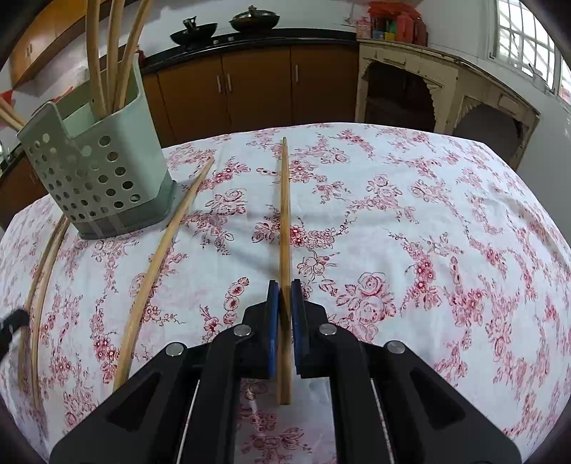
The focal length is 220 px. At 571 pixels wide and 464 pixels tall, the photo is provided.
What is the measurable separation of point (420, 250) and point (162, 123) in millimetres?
1440

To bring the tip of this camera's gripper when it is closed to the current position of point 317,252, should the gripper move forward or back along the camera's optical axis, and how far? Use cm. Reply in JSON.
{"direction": "forward", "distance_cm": 2.2}

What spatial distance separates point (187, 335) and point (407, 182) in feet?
0.779

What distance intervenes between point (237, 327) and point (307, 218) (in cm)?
10.9

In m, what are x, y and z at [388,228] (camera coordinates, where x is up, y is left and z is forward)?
(0.003, -0.083, 0.163)

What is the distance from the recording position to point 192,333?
114mm

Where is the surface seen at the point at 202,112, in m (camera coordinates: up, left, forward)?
(0.709, 0.488, 1.101)

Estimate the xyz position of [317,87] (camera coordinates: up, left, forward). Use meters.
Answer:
(0.857, -0.187, 1.096)

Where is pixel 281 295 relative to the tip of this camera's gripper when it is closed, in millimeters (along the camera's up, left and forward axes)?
(0, 3, -5)

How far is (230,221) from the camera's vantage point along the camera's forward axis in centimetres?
17.2

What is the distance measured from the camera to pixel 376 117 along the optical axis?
3.225ft

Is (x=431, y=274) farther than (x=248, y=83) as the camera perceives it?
No

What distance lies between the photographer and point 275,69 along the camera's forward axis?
0.980 metres

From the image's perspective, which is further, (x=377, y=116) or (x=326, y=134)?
(x=377, y=116)

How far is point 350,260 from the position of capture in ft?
0.476

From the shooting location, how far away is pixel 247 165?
225 mm

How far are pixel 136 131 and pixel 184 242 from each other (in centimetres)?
9.6

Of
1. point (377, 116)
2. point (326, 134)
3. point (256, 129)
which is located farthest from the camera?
point (256, 129)

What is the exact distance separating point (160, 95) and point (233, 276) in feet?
4.394

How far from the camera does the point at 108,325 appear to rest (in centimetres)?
11.0

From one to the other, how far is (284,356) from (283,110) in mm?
1353

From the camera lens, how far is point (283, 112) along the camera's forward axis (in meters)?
1.201

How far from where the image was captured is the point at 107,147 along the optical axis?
110 mm

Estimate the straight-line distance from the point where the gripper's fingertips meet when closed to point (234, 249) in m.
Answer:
0.051

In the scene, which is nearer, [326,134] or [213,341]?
[213,341]

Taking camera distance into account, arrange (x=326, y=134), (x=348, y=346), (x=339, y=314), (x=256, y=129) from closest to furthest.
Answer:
(x=348, y=346), (x=339, y=314), (x=326, y=134), (x=256, y=129)

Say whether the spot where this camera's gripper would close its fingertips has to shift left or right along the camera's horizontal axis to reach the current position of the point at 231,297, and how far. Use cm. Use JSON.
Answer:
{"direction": "left", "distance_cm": 3.4}
